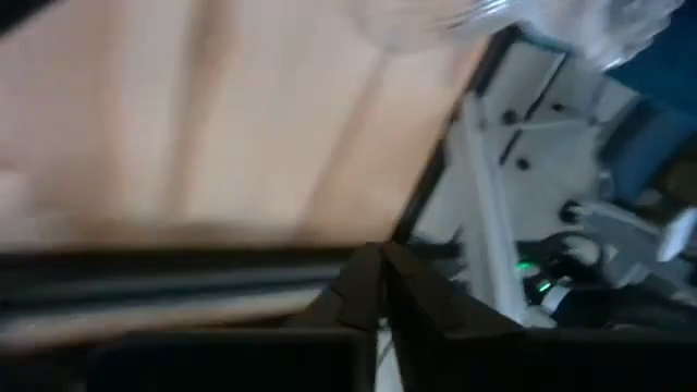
camera distance: the spot at column 445, row 101 less than the spot at column 431, row 282? (yes/no) No.
camera distance: the spot at column 248, row 131 less than the spot at column 166, row 89? (yes/no) No.
camera distance: the spot at column 106, row 144 less than the spot at column 407, row 125? (yes/no) Yes.
Say the depth of the spot at column 82, row 266. About 6.2 inches.
